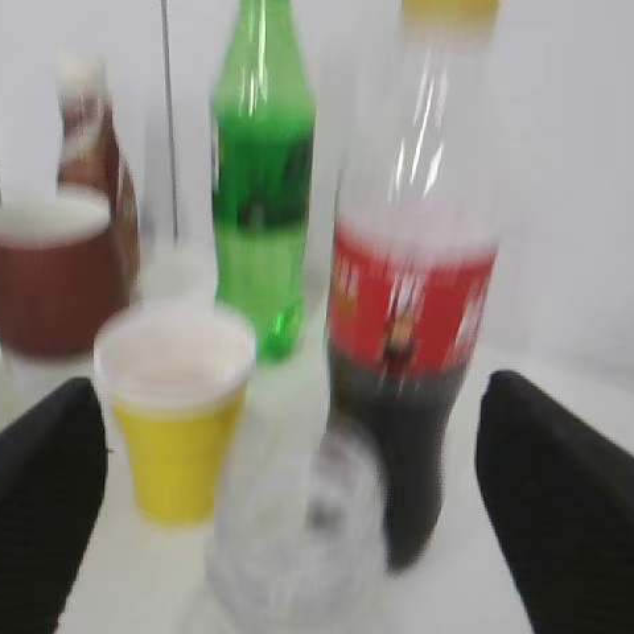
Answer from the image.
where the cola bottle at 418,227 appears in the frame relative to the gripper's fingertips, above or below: above
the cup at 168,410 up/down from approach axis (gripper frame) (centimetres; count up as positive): -11
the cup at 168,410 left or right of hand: left
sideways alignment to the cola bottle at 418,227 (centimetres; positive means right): 5
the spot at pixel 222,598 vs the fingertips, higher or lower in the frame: lower
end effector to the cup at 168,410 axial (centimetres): 16
